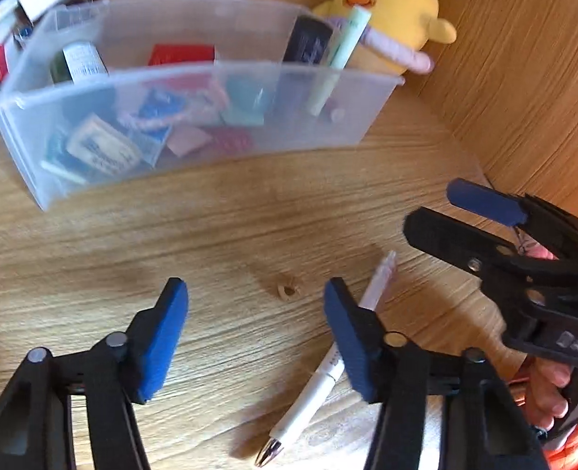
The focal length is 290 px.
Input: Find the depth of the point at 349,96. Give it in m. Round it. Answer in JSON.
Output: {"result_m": 0.18}
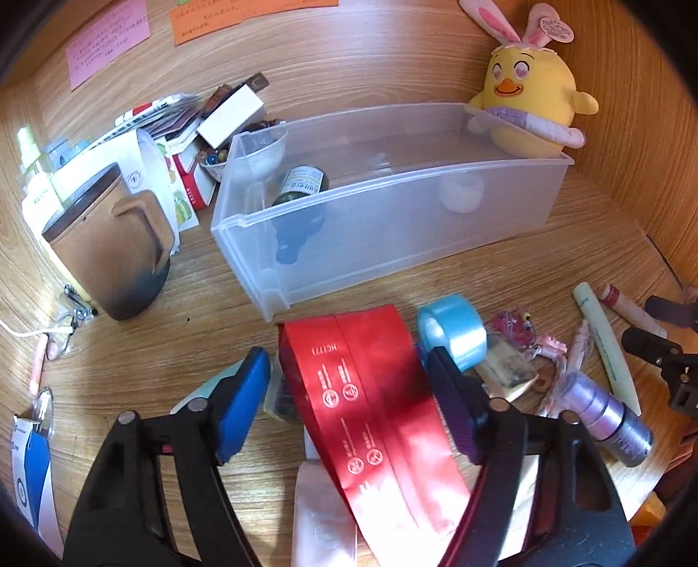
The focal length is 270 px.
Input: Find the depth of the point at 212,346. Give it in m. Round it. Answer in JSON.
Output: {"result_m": 0.16}
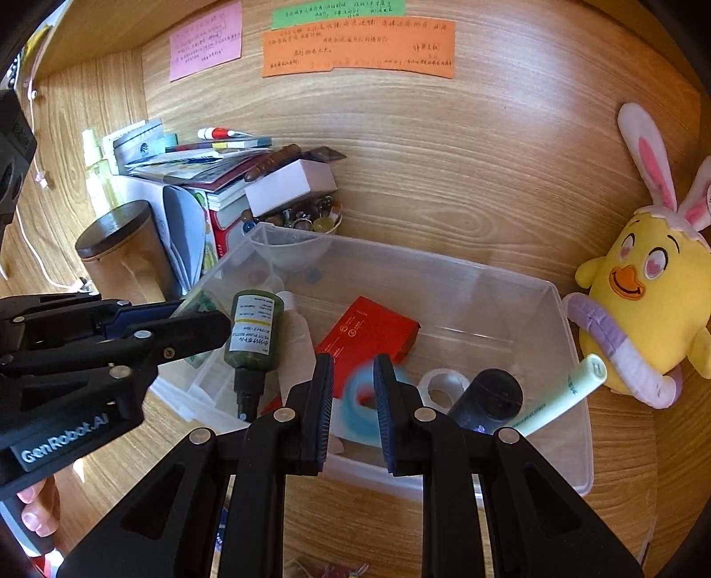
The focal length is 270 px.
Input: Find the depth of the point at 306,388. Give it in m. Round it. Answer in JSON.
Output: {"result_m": 0.10}
